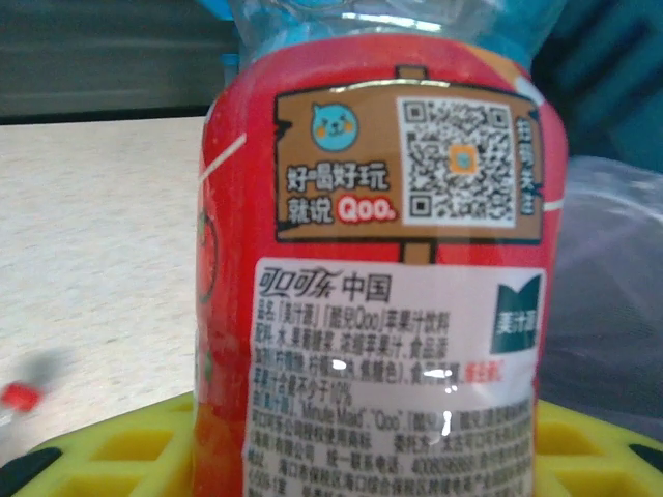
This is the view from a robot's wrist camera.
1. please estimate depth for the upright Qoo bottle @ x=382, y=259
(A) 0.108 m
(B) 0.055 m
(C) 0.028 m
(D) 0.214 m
B
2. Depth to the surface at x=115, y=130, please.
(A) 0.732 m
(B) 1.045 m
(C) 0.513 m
C
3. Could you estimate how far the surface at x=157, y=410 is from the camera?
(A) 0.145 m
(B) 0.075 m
B
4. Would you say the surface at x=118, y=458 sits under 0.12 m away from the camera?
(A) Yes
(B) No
A
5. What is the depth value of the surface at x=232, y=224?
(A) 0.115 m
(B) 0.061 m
B
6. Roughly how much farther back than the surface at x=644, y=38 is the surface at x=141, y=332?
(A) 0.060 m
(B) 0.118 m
B
